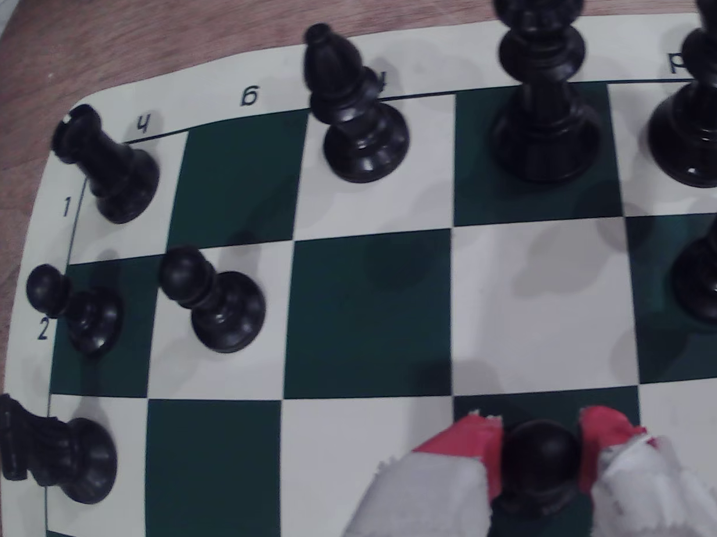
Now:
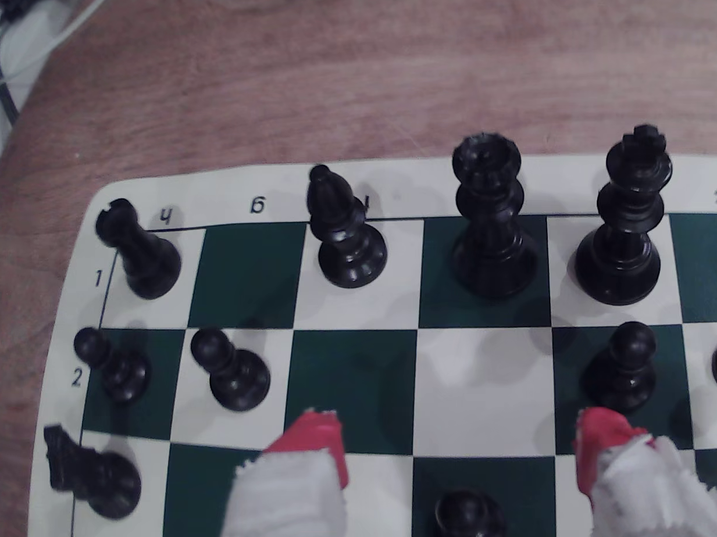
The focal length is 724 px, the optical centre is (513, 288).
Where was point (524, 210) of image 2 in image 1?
[582, 72]
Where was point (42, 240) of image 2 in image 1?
[11, 175]
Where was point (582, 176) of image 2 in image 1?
[647, 37]
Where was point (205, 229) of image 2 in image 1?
[187, 132]
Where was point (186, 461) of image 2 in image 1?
[169, 421]
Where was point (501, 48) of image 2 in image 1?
out of view
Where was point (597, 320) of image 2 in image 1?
[680, 206]
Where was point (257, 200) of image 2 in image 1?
[249, 90]
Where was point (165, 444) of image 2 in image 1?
[142, 402]
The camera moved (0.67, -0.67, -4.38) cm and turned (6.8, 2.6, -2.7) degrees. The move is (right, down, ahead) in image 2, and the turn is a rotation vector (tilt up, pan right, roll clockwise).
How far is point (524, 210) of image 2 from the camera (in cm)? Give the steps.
Match in image 1: (582, 72)
Lens distortion: too large to triangulate
Depth ≈ 21.5 cm
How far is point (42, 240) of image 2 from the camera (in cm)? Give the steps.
Match in image 1: (11, 175)
Lens distortion: too large to triangulate
Depth ≈ 21.7 cm
